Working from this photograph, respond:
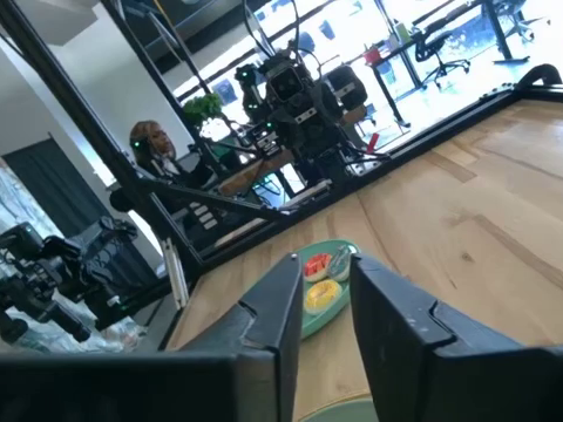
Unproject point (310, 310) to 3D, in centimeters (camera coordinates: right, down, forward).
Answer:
(3.3, 11.3, 43.7)

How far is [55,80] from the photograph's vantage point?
689 mm

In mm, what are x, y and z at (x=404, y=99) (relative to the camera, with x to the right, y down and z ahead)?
(1212, -1106, 3731)

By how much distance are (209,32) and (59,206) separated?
2.143 metres

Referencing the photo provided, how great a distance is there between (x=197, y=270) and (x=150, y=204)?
0.166 metres

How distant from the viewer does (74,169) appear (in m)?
3.510

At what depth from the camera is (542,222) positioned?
36.9 centimetres

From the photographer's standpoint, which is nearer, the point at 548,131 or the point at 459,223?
the point at 459,223

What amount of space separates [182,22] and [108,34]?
66.6cm

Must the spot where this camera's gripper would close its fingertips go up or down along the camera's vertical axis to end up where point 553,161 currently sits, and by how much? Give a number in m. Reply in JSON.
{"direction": "up", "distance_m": 0.079}

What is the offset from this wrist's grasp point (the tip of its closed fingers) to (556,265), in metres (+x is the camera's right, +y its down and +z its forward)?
(0.219, 0.028, 0.205)

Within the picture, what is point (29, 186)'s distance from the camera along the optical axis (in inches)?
121.70

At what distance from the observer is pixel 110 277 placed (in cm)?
89.8

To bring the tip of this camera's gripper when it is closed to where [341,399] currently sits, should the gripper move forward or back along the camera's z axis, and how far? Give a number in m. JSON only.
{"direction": "forward", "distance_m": 0.213}

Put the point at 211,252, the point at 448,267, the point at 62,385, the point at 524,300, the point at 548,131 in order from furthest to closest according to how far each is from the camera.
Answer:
the point at 211,252
the point at 548,131
the point at 448,267
the point at 524,300
the point at 62,385

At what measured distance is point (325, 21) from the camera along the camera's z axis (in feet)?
11.792

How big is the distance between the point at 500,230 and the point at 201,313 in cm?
47.1

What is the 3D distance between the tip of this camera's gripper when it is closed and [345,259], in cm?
37.6

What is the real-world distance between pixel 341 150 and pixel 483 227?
1.230 ft

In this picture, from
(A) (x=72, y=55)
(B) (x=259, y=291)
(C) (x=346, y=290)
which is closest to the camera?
(B) (x=259, y=291)

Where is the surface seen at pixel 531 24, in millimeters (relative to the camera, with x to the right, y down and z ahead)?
(2375, -1774, 3507)

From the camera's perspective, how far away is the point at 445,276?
15.11 inches

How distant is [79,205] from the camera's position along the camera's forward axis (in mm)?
3344

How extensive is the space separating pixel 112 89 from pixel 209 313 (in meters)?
3.545

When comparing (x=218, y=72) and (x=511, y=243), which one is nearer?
(x=511, y=243)

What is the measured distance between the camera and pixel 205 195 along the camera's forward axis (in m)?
0.771

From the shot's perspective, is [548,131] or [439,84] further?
[439,84]
